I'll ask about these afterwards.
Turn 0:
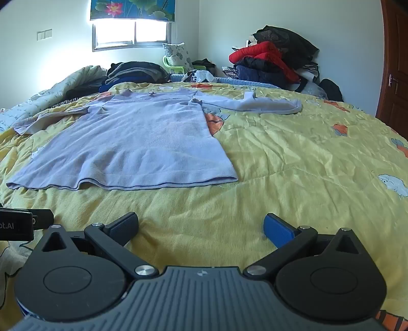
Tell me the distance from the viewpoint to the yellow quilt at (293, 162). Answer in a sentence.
Relative to the camera, the yellow quilt at (293, 162) sits at a depth of 0.7 feet.
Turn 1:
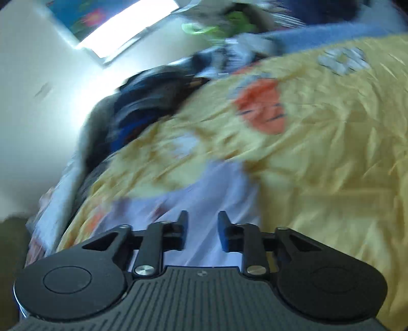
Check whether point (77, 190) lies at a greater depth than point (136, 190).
Yes.
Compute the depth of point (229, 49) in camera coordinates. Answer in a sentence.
Point (229, 49) has a depth from the camera of 1.5 feet.
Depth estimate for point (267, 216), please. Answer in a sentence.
Point (267, 216) lies at roughly 0.5 feet from the camera.
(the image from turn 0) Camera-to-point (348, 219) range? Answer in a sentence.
The estimated depth of point (348, 219) from the camera is 0.4 feet.
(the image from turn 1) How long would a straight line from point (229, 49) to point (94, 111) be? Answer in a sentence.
The estimated distance from point (94, 111) to point (229, 49) is 2.3 feet.
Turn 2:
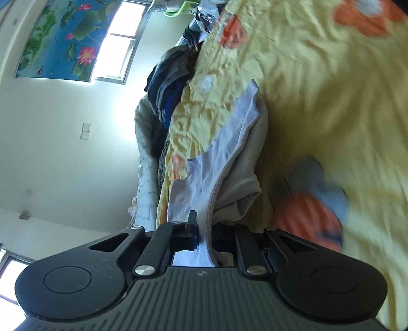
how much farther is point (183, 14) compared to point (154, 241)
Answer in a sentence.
Taking point (154, 241) as the reference, point (183, 14) is farther away by 5.2 feet.
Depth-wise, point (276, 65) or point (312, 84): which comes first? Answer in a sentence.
Of point (276, 65) and point (312, 84), the lower depth value goes to point (312, 84).
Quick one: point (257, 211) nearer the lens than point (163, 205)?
Yes.
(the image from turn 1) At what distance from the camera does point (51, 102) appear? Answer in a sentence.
The estimated depth of point (51, 102) from the camera is 4.2 feet.
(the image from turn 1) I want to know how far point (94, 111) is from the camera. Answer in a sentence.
The camera is separated from point (94, 111) by 2.7 feet.
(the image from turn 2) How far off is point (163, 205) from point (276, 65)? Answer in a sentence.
Measured point to point, point (276, 65) and point (163, 205) are 1.9 feet apart.
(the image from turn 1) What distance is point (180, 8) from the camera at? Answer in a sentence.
The picture puts point (180, 8) at a depth of 5.0 feet.
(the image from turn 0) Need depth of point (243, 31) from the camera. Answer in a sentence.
Measured from the camera, point (243, 31) is 6.5 feet away.
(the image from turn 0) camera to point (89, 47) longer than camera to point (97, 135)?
Yes.
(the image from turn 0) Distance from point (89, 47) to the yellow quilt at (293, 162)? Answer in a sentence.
Measured point to point, the yellow quilt at (293, 162) and point (89, 47) are 7.5 feet apart.
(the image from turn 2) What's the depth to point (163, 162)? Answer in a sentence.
Point (163, 162) has a depth from the camera of 3.0 feet.
